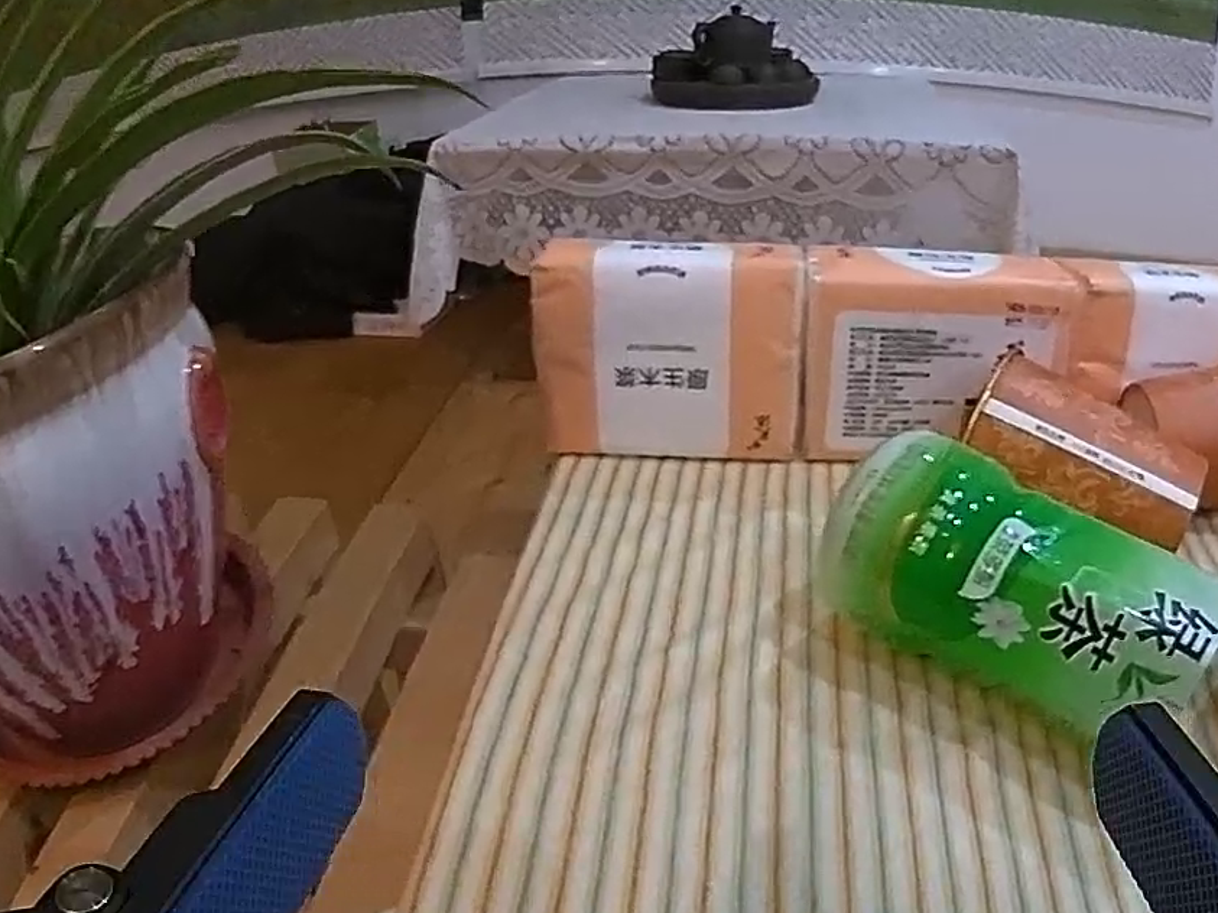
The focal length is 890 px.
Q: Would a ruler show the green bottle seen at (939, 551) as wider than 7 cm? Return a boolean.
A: False
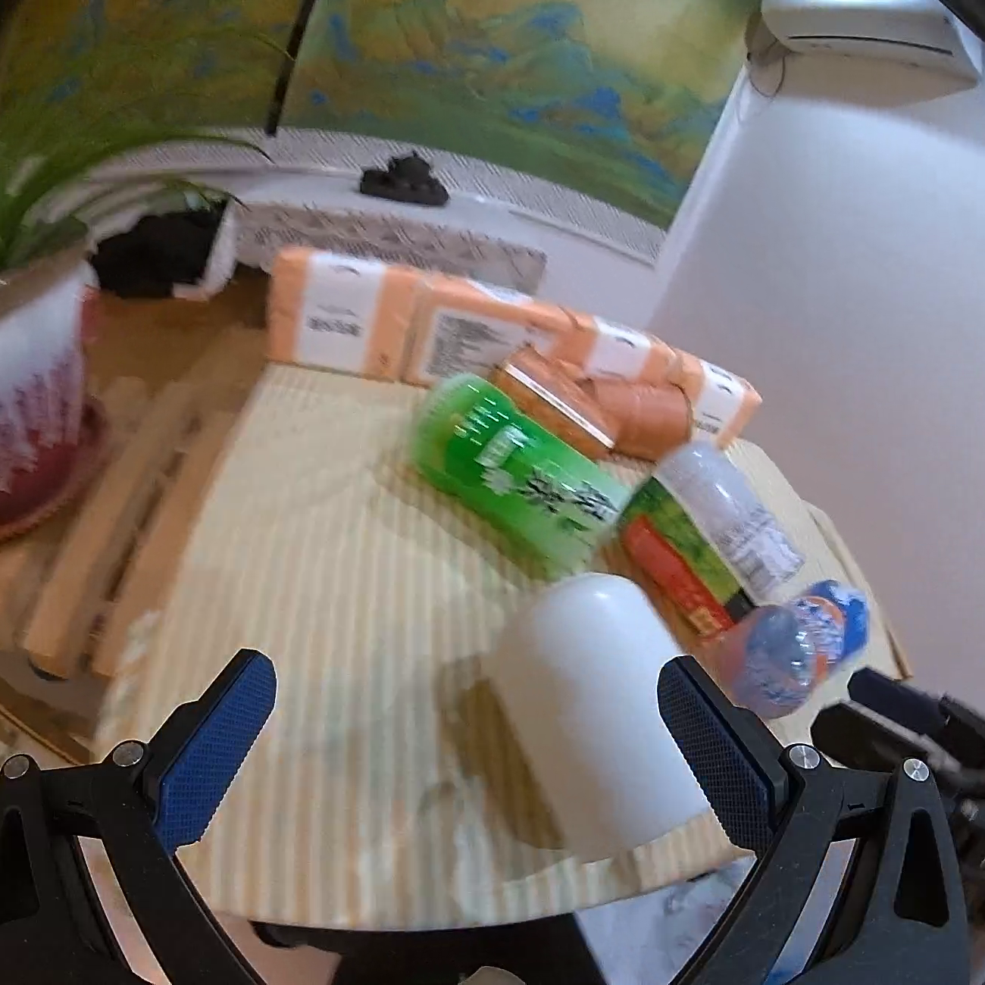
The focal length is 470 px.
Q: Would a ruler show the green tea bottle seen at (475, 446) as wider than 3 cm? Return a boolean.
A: True
